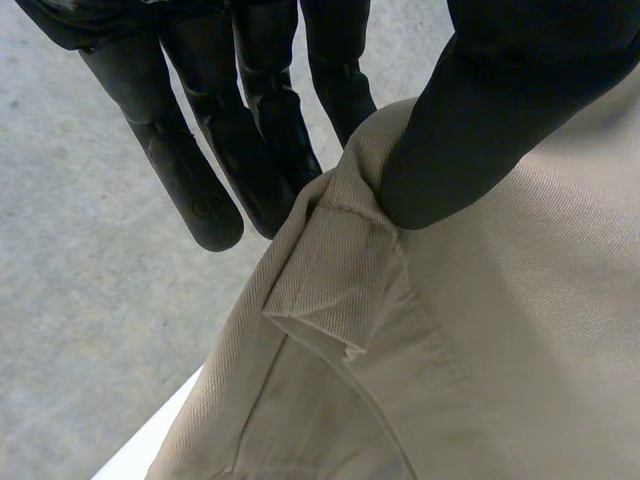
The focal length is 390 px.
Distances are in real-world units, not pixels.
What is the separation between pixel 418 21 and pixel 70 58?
0.728m

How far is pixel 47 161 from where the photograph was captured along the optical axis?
1.914 feet

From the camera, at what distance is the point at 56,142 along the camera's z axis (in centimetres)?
58.7

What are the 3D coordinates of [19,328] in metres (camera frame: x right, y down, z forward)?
(-0.443, 0.125, 0.572)

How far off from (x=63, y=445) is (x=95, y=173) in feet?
1.395

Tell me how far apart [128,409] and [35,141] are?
0.443 metres

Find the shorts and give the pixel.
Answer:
[480, 341]

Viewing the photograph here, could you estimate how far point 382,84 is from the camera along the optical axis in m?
0.867

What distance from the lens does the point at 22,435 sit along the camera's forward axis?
1.892ft

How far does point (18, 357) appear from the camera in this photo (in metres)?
0.572

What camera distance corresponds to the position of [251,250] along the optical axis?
735 mm

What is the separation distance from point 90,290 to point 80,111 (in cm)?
27.9

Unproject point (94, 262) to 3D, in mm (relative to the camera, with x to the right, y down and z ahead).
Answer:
(-357, 30, 615)

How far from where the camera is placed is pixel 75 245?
0.602 metres

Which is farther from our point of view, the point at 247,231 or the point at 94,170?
the point at 247,231

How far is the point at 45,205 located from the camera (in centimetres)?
58.3
